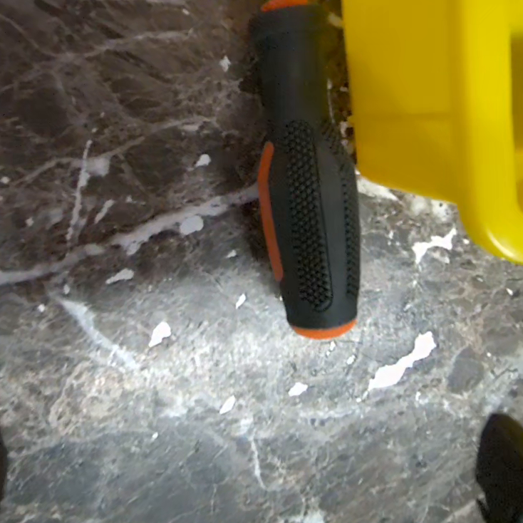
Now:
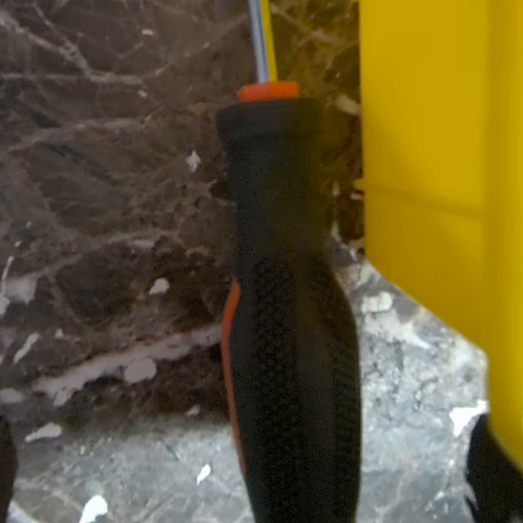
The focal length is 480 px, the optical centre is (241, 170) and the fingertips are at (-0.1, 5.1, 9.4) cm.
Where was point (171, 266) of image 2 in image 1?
[211, 144]
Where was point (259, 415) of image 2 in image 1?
[290, 223]
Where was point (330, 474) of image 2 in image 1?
[343, 266]
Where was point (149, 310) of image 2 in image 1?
[196, 179]
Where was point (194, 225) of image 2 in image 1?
[227, 113]
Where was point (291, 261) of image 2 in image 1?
[311, 122]
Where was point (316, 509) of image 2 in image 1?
[333, 289]
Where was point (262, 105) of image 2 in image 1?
[283, 12]
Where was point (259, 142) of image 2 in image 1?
[282, 38]
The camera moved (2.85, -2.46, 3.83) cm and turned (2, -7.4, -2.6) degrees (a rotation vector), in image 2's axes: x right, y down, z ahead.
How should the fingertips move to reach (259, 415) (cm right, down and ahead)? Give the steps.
Match in image 1: (290, 223)
Lens distortion: small
Corrected for the turn = (290, 223) rotated by (-2, 7.4, 2.6) degrees = (351, 245)
Shift in y = 245 - 415 = -170 px
Pixels from centre = 245 - 170 = 75 px
Depth = (focal length * move down - pixels from centre * move ahead) / shift = (480 * (-2.46) - 75 * 3.83) / (-170) = (-1180.8 - 287.25) / (-170) = -1468.05 / (-170) = 8.6 cm
Right of the camera ≈ 0.3 cm
Down from the camera ≈ 4.1 cm
From the fingertips = (right, down, depth) - fingertips = (0.3, 4.1, 8.6) - (-0.1, 5.1, 9.4) = (0.4, -1.0, -0.8) cm
Would closing now pinch that exact spot? maybe
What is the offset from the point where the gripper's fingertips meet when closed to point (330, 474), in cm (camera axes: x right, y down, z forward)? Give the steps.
Match in image 1: (343, 266)
Lens distortion: small
Corrected for the turn = (343, 266) rotated by (-2, 7.4, 2.6) degrees = (406, 294)
Shift in y = 294 - 474 = -180 px
Pixels from centre = 294 - 170 = 124 px
Depth = (focal length * move down - pixels from centre * move ahead) / shift = (480 * (-2.46) - 124 * 3.83) / (-180) = (-1180.8 - 474.92) / (-180) = -1655.72 / (-180) = 9.2 cm
Right of the camera ≈ 1.7 cm
Down from the camera ≈ 5.5 cm
From the fingertips = (right, down, depth) - fingertips = (1.7, 5.5, 9.2) - (-0.1, 5.1, 9.4) = (1.8, 0.4, -0.2) cm
Would closing now pinch that exact spot? yes
